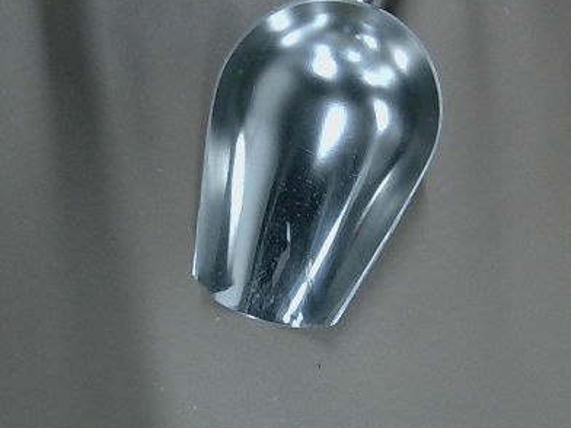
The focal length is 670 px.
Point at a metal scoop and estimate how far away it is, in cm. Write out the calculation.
Position in the image: (325, 108)
Edge pixels: (215, 96), (437, 133)
Apparent size = √((437 − 215)² + (133 − 96)²) = 225 px
Real size ≈ 9.6 cm
Distance from the camera = focal length × real size ÷ apparent size = 670 × 9.6 ÷ 225 = 28.6 cm
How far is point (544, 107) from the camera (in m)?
0.324
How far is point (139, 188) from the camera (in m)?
0.323
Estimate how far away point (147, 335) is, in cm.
32.7
